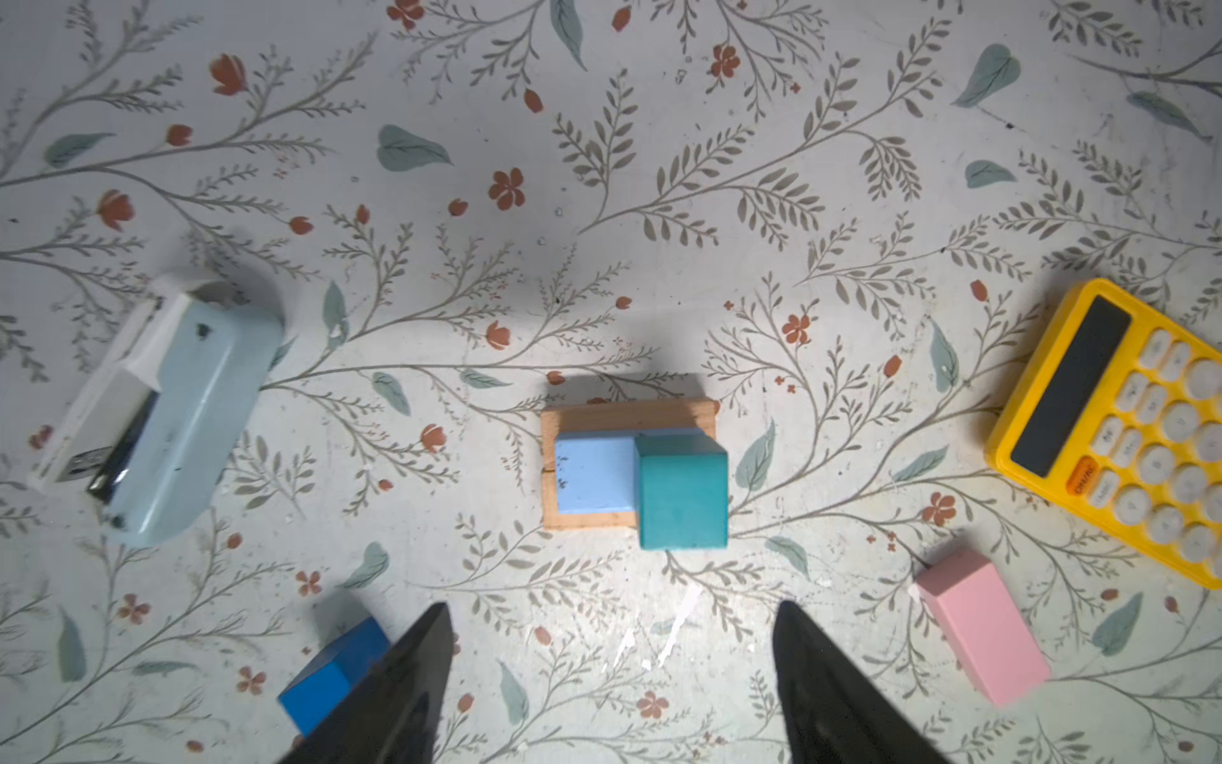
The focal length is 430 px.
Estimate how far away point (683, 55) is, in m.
0.187
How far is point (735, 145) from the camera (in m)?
0.190
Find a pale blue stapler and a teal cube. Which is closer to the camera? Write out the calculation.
Pale blue stapler: at (146, 436), depth ≈ 16.7 cm
Teal cube: at (681, 463), depth ≈ 14.1 cm
Compare the depths: 14.1 < 16.7
Closer: teal cube
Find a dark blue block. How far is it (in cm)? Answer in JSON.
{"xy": [341, 664], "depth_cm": 17.7}
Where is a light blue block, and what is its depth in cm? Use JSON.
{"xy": [596, 457], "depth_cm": 17.0}
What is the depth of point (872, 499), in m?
0.203
